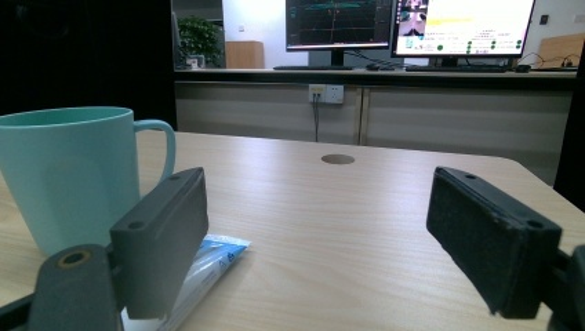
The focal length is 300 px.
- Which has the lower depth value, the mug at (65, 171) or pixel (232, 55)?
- The mug at (65, 171).
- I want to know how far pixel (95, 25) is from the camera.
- 126.5cm.
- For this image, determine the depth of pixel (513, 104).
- 126.2cm.
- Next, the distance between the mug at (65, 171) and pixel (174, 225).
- 16.9cm.
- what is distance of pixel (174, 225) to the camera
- 7.3cm.
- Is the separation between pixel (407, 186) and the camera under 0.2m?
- No.
